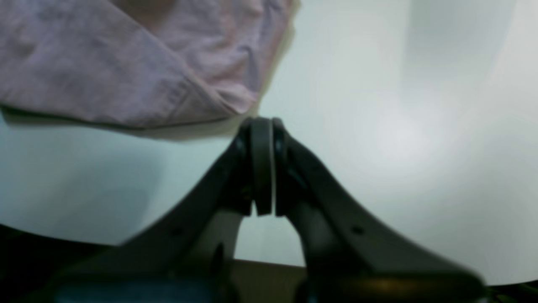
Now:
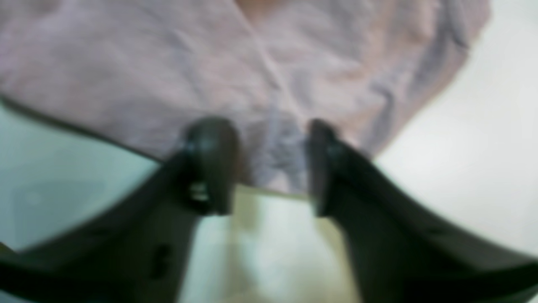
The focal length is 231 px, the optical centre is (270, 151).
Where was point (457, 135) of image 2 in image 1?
[317, 66]
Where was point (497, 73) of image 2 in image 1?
[328, 21]
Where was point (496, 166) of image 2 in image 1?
[357, 79]
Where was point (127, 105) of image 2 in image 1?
[87, 94]
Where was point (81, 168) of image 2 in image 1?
[66, 149]
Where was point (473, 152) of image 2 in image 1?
[335, 74]
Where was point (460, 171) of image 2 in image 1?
[331, 89]
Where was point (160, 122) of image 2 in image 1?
[108, 97]
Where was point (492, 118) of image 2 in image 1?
[338, 49]
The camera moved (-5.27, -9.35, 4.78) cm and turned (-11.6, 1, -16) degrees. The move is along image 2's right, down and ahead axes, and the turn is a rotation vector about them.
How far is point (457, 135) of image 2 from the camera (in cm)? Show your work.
In image 1: (317, 66)
Lens distortion: small
Corrected for the turn = (317, 66) rotated by (11.6, -1, 16) degrees = (348, 27)
Disparity in x = 348 - 457 = -109 px
Pixels from centre = 348 - 270 = 78 px
Depth = (focal length * move right - pixels from centre * move ahead) / disparity = (231 * (-5.27) - 78 * 4.78) / (-109) = (-1217.37 - 372.84) / (-109) = -1590.21 / (-109) = 14.6 cm
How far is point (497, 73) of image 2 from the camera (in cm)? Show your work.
In image 1: (328, 21)
Lens distortion: small
Corrected for the turn = (328, 21) rotated by (11.6, -1, 16) degrees = (377, -23)
Disparity in x = 377 - 497 = -120 px
Pixels from centre = 377 - 270 = 107 px
Depth = (focal length * move right - pixels from centre * move ahead) / disparity = (231 * (-5.27) - 107 * 4.78) / (-120) = (-1217.37 - 511.46) / (-120) = -1728.83 / (-120) = 14.4 cm
